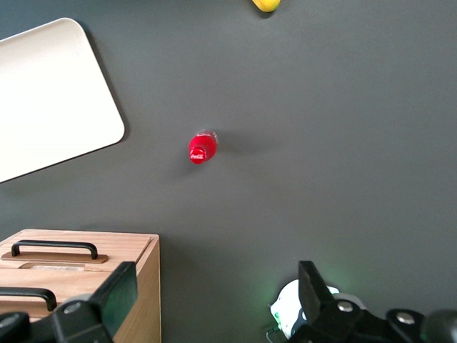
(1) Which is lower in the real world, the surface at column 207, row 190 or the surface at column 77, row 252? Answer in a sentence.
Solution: The surface at column 207, row 190 is lower.
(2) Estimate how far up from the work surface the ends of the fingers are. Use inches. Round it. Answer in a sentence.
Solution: The tips are 19 inches up.
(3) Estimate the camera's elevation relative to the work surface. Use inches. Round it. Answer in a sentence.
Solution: The camera is at 24 inches.
